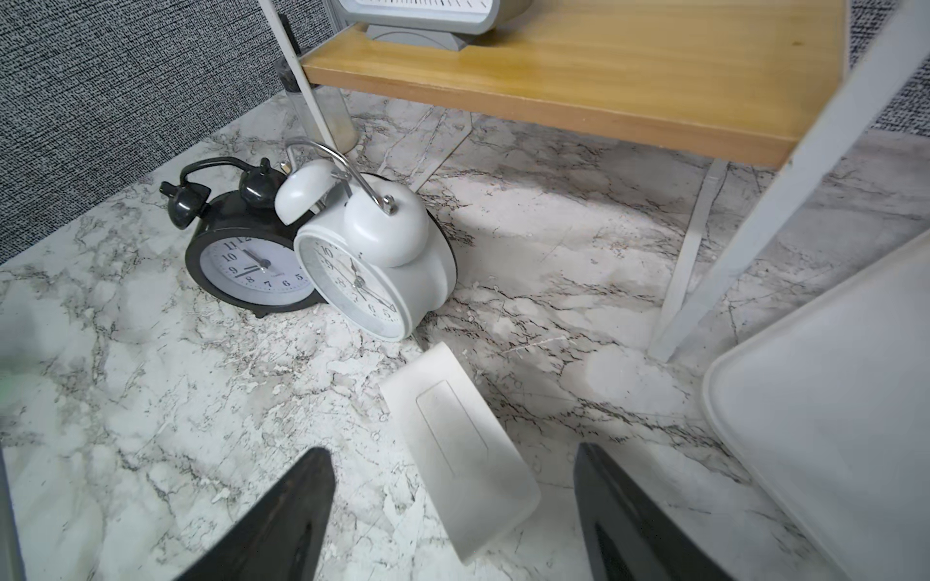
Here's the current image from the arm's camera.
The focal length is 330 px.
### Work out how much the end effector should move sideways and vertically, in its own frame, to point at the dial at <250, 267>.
17.6 cm to the left; 2.6 cm down

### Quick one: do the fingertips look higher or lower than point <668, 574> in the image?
higher

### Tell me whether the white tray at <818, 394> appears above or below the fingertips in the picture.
above

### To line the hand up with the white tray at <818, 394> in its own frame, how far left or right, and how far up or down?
22.7 cm to the right; 6.1 cm down

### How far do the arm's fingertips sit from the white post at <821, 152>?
15.1 cm

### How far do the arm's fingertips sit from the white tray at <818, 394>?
25.2 cm

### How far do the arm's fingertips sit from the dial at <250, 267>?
26.1 cm

